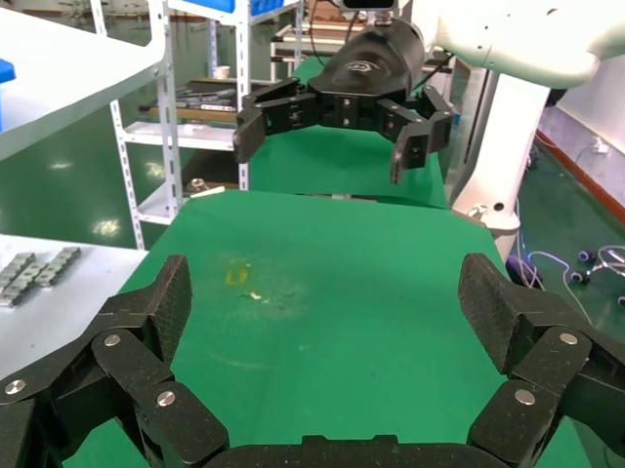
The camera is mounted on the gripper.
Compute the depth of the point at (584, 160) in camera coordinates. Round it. 326cm
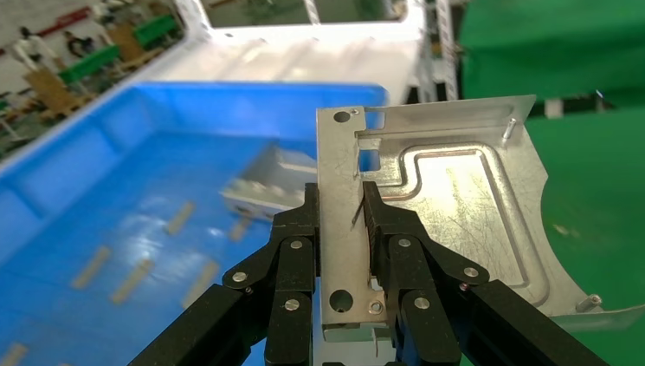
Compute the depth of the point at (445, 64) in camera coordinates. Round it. 133cm
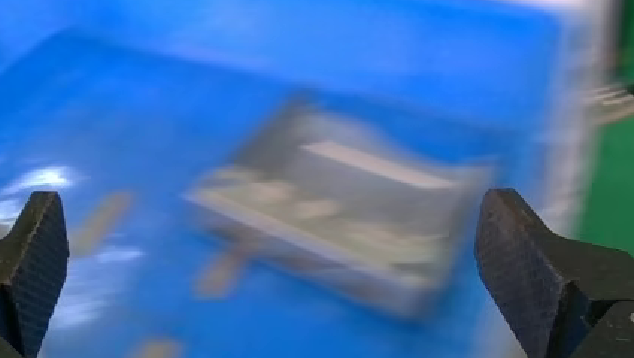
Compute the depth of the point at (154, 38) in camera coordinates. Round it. 41cm
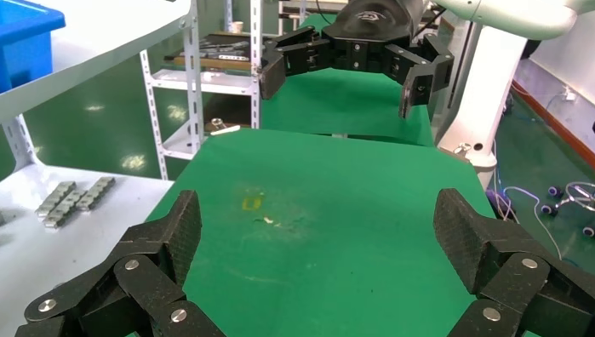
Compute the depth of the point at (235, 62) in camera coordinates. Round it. 161cm
